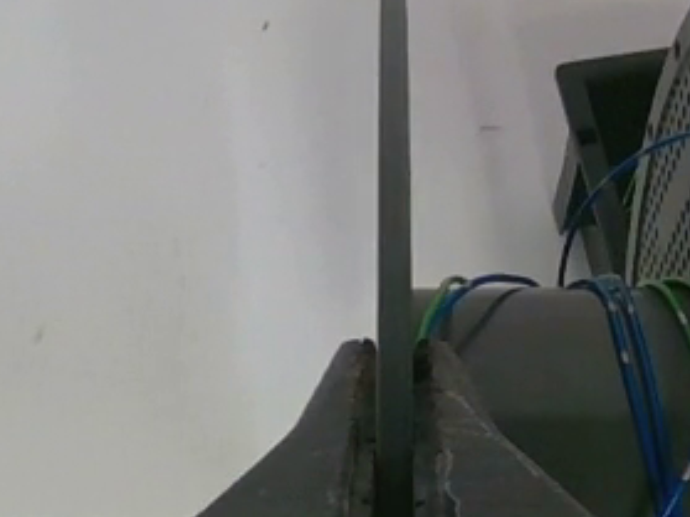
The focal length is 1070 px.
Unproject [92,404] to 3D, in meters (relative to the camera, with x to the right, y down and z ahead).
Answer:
(-0.106, 0.062, 0.460)

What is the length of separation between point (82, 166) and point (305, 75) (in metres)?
0.114

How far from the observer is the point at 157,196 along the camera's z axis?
49.9 centimetres

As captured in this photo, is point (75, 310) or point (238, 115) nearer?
point (75, 310)

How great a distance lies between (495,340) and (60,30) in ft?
1.390

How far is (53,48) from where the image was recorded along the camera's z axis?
1.767 ft

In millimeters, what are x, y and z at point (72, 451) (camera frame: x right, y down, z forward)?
(-113, 80, 452)

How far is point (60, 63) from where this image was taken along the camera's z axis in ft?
1.753

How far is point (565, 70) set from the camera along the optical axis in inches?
16.48

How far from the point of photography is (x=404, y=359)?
118mm

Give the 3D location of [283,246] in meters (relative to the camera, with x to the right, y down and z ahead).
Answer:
(-0.027, -0.006, 0.483)

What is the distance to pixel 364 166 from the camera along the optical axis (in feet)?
1.631

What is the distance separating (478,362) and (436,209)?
0.317 metres

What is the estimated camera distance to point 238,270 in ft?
1.576

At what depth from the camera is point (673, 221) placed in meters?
0.207

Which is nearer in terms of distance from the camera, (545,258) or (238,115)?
(545,258)

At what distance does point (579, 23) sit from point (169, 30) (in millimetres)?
205

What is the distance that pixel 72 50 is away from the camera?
1.761ft

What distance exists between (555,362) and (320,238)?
316 mm

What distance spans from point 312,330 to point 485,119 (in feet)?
0.433
